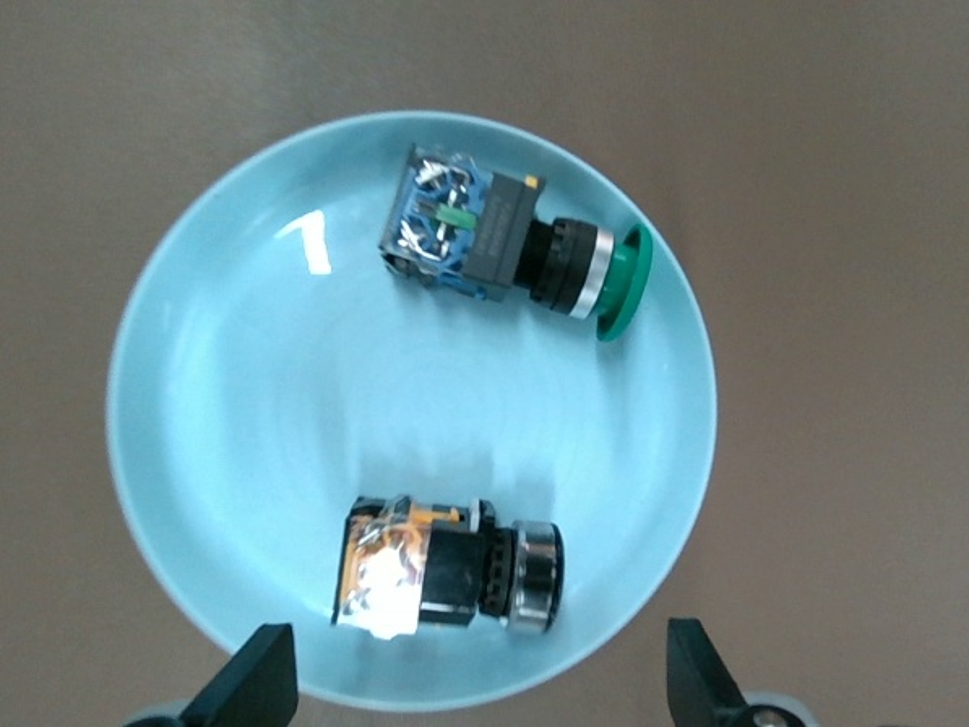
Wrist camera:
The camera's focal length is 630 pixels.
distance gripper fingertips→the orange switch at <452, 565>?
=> 0.027 m
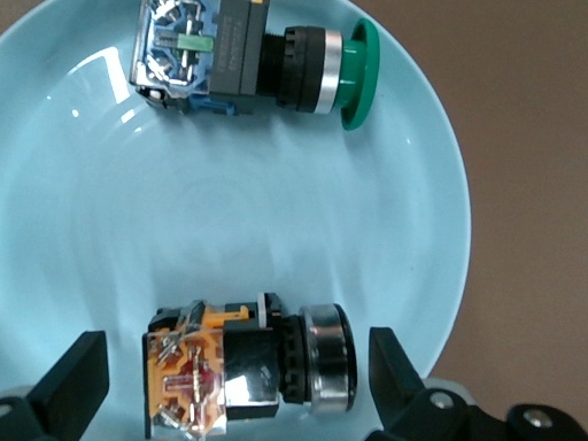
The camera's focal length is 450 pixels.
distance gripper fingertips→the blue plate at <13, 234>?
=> 0.089 m
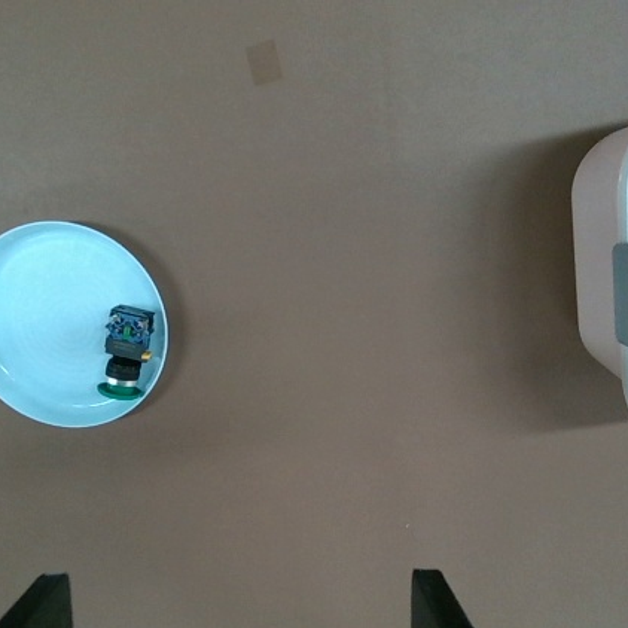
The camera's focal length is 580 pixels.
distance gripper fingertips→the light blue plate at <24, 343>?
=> 0.429 m
